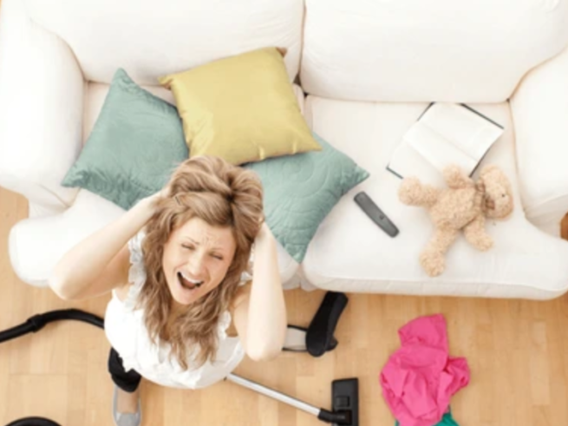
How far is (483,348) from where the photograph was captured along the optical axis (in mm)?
2815

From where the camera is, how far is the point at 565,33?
2374mm

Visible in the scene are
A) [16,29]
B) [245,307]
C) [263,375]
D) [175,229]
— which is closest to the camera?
[175,229]

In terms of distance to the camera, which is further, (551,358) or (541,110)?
(551,358)

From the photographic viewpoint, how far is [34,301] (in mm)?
2707

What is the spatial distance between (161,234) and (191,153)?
0.70 m

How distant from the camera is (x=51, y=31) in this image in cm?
229

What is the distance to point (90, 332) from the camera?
2694 millimetres

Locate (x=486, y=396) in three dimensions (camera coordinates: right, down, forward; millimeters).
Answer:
(700, 636, 2768)

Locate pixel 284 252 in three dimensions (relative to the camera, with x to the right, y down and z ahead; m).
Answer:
(0.00, 0.11, 2.29)

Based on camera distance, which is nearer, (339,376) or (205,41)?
(205,41)

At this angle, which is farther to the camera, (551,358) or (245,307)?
(551,358)

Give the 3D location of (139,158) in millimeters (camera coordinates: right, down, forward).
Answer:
(-408, -154, 2176)

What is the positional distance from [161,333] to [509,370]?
4.83 ft

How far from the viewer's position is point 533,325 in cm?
285

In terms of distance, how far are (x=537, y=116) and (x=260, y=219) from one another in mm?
1199

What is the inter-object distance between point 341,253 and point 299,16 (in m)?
0.72

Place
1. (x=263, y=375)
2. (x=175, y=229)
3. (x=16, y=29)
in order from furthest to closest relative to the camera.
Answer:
(x=263, y=375), (x=16, y=29), (x=175, y=229)

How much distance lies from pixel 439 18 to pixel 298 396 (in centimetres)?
133

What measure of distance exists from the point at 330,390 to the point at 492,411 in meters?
0.56

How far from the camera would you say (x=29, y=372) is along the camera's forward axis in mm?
2650

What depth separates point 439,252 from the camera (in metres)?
2.30

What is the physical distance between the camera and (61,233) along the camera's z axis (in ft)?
7.37
